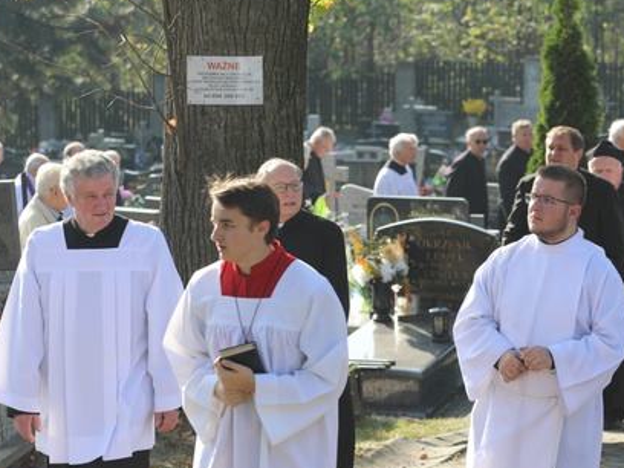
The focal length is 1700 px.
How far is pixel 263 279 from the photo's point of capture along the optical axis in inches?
231

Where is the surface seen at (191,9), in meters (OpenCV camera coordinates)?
(-0.69, -1.29, 9.80)

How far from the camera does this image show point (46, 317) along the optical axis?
22.5 ft

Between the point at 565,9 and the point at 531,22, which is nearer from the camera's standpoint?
the point at 565,9

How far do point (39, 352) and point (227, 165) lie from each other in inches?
124

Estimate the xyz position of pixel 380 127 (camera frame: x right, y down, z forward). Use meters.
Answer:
(1.47, -2.30, 36.69)

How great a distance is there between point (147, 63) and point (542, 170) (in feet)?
15.3

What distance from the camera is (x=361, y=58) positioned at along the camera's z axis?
4449cm

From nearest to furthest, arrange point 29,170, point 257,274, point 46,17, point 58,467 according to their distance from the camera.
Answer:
point 257,274 → point 58,467 → point 29,170 → point 46,17

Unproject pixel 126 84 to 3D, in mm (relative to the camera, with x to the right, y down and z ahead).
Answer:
(-4694, -3771, 43131)

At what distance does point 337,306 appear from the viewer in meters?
5.92

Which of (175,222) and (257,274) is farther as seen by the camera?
(175,222)

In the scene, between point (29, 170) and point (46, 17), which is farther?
point (46, 17)

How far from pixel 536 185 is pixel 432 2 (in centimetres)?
3865

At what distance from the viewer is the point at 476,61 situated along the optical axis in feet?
136

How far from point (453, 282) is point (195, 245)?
4190 mm

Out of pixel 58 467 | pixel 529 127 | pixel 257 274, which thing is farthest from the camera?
pixel 529 127

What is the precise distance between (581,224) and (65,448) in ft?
13.7

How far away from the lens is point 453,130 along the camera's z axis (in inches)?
1475

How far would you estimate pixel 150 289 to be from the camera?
6.83m

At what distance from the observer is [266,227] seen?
19.1 feet

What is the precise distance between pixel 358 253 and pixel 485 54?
2903 centimetres

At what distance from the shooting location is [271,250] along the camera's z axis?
19.4 ft
